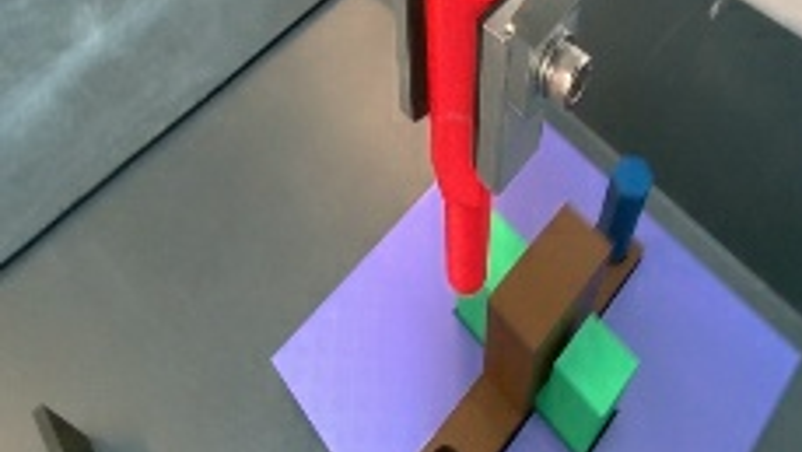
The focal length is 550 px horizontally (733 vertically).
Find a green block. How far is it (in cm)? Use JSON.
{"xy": [583, 390], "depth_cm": 26.5}
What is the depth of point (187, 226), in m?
0.443
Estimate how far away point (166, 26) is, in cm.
47.9
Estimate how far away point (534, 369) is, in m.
0.265
